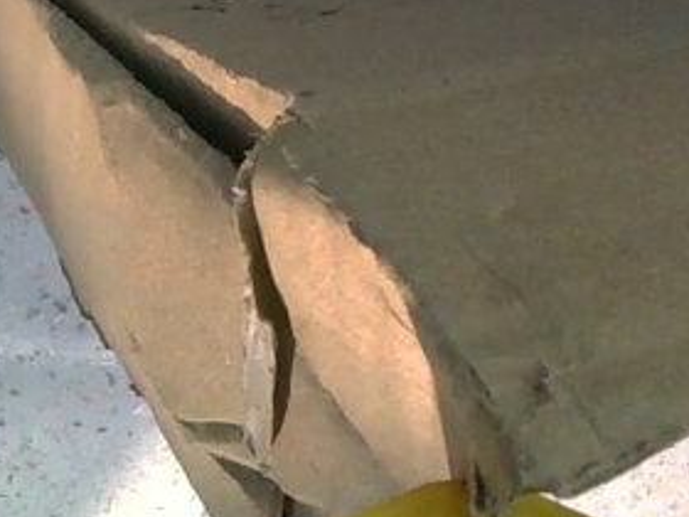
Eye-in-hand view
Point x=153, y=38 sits 16 cm from the camera.
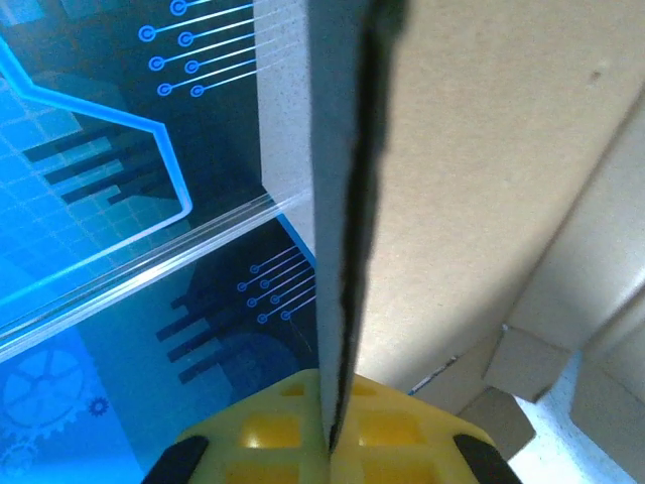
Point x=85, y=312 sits 68 cm from the camera.
